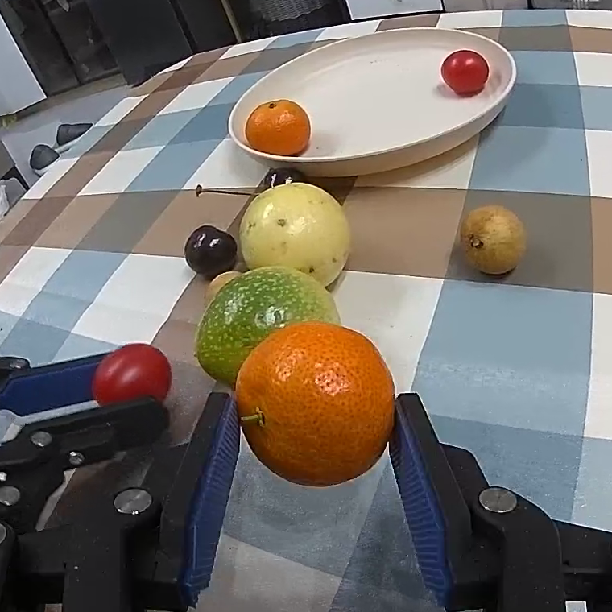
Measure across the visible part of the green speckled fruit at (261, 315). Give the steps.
Actual size ≈ 5.8 cm
Endpoints: (196, 353), (318, 282)
Size in the image = √((318 - 196)² + (353 - 282)²) = 141 px
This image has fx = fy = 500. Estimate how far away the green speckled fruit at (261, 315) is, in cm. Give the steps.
Distance = focal length · actual size / size in the image = 500 · 5.8 / 141 = 20.6 cm
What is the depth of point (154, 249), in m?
0.35
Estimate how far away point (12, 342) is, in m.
0.33
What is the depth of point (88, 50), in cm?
263.3
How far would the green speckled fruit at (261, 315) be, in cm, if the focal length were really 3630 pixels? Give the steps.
Distance = focal length · actual size / size in the image = 3630 · 5.8 / 141 = 149.3 cm
